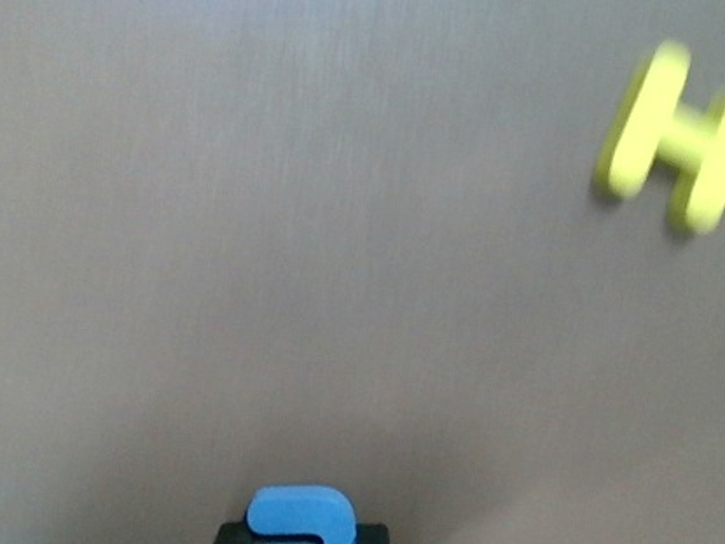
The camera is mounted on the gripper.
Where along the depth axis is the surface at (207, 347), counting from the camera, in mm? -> 153 millimetres or so.
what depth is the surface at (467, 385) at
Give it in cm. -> 15.9 centimetres, roughly.
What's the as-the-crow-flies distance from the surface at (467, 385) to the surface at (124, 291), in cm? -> About 8.2 centimetres.
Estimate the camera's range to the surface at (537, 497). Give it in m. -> Roughly 0.162 metres from the viewpoint.
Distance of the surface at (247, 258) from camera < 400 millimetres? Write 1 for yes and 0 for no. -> 1
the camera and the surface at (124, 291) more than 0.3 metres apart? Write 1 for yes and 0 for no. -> 0
